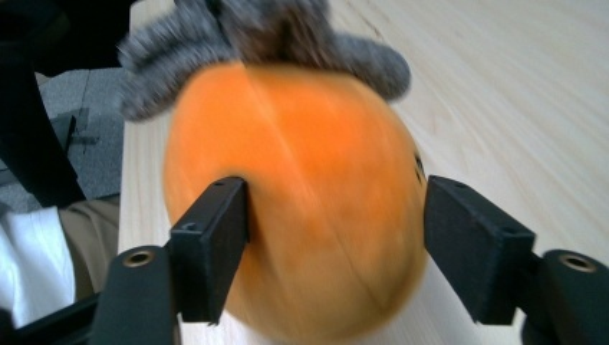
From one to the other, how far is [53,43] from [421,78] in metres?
0.343

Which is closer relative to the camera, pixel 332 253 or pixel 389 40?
pixel 332 253

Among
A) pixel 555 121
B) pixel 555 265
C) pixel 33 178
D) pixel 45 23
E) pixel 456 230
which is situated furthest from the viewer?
pixel 33 178

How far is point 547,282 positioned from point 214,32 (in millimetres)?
144

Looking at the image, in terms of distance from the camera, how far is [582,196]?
20.5 cm

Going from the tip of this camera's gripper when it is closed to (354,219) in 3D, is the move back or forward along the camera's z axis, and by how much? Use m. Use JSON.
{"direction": "back", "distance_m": 0.020}

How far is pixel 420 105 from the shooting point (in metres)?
0.266

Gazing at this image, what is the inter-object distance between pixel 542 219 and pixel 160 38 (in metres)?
0.240

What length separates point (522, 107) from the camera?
261 millimetres

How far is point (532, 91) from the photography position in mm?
272

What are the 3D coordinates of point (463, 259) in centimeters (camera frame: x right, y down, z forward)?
(4.0, 2.2, 7.8)

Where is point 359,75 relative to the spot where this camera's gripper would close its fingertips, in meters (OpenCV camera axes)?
(0.015, -0.049, 0.024)

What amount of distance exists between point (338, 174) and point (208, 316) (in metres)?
0.049

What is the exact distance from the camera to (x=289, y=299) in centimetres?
9.1

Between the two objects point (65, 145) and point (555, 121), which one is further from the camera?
point (65, 145)

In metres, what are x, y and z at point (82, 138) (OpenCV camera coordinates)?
(-0.835, -0.127, 1.167)

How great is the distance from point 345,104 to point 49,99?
1.666 m

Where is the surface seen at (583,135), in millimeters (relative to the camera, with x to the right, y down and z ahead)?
(215, -28, 238)

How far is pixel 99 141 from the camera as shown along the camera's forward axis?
1154 mm

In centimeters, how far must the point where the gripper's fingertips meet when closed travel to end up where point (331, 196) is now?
2.3

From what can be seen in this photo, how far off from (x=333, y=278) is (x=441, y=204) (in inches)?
1.48

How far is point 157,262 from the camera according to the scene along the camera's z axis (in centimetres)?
6.2

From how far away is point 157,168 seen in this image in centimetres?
23.0

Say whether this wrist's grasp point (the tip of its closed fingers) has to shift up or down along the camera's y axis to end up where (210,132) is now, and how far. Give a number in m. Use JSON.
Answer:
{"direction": "up", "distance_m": 0.019}

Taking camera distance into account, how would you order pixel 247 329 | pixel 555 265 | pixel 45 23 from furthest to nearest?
pixel 45 23, pixel 247 329, pixel 555 265

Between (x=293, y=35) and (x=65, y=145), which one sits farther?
(x=65, y=145)

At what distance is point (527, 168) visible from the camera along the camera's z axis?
22.1 centimetres
